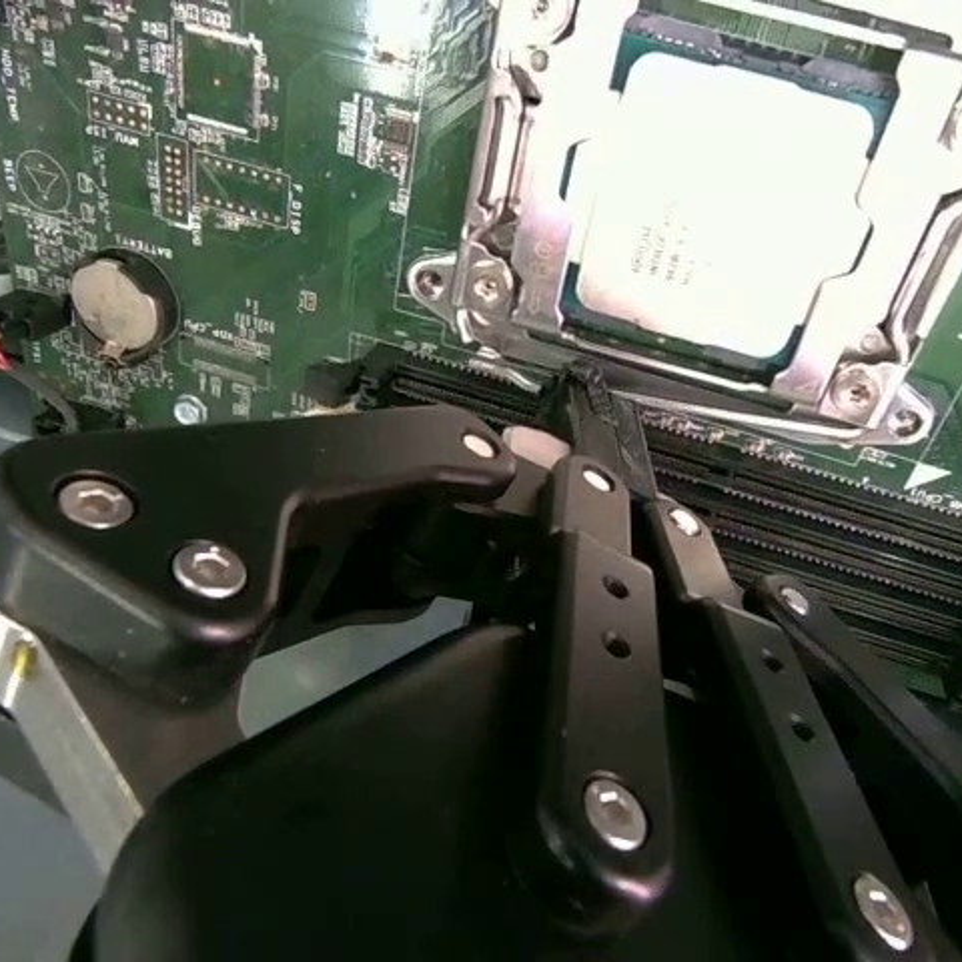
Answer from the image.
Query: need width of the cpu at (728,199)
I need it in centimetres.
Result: Approximately 4.6 centimetres.
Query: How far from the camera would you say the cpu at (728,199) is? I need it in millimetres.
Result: Approximately 130 millimetres.
